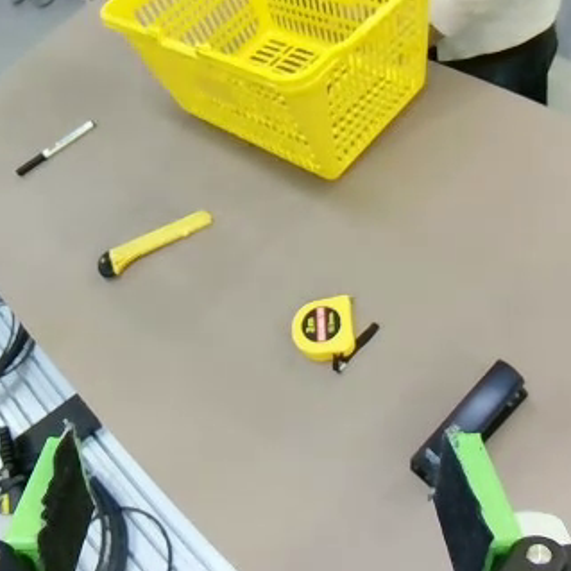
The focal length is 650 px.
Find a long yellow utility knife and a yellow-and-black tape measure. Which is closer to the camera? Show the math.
Long yellow utility knife: at (153, 246), depth ≈ 74.8 cm
Yellow-and-black tape measure: at (326, 330), depth ≈ 60.7 cm
Comparison: 60.7 < 74.8
Answer: yellow-and-black tape measure
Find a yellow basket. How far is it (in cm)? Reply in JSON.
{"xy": [283, 25], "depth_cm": 89.8}
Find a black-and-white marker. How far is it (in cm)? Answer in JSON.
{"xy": [54, 149], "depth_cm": 92.6}
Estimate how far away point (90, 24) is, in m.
1.127
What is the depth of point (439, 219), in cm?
66.2
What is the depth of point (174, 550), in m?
0.685
